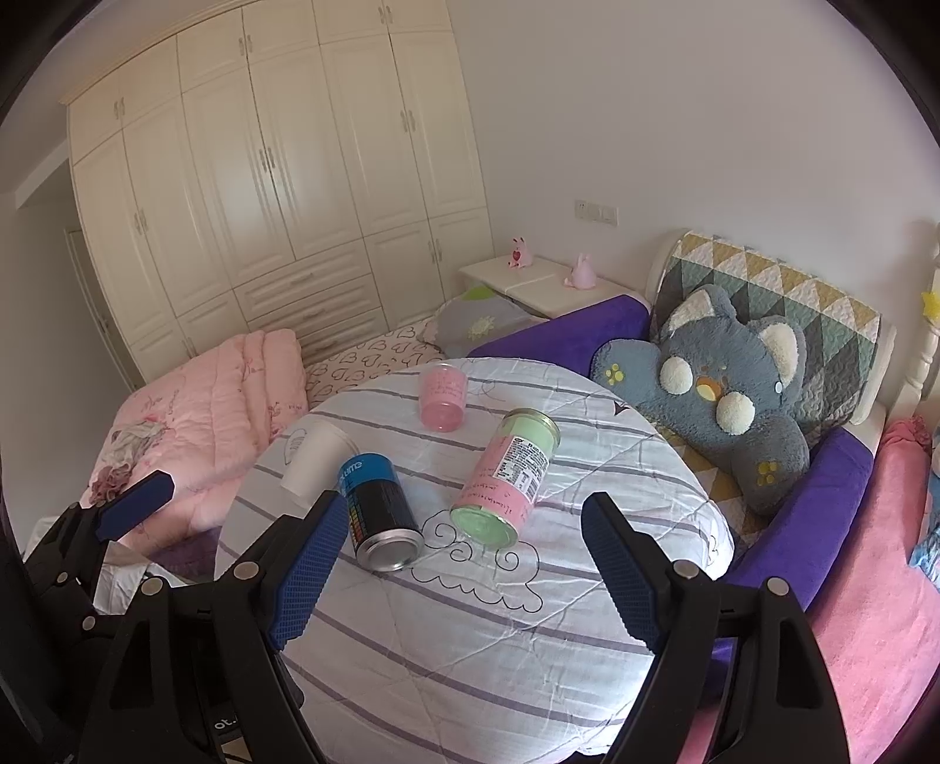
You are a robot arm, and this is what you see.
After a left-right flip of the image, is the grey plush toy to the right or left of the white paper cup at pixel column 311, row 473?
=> left
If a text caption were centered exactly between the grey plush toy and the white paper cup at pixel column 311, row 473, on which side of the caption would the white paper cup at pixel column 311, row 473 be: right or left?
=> left
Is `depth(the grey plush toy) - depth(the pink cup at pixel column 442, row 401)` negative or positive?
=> positive
